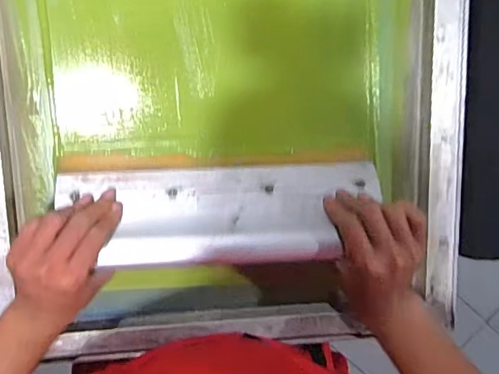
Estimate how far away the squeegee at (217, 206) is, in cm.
48.0
